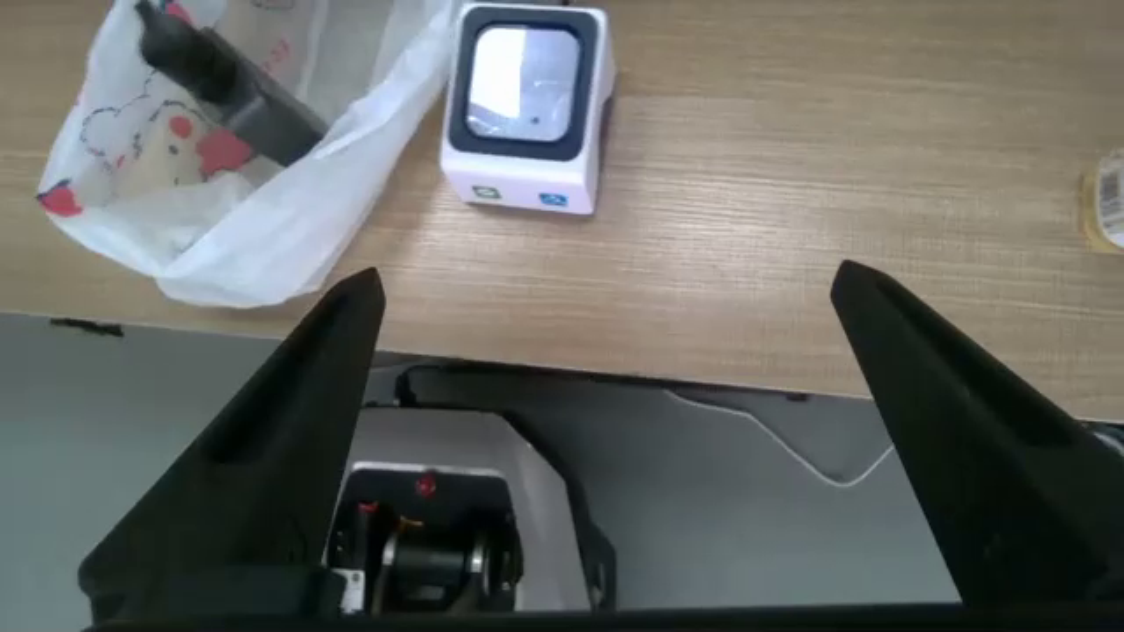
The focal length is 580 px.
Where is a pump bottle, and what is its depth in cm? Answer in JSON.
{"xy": [223, 79], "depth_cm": 33.3}
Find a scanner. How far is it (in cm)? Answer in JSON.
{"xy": [524, 107], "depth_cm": 33.7}
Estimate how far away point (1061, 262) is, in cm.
34.4
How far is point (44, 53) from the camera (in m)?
0.471
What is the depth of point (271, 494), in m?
0.072
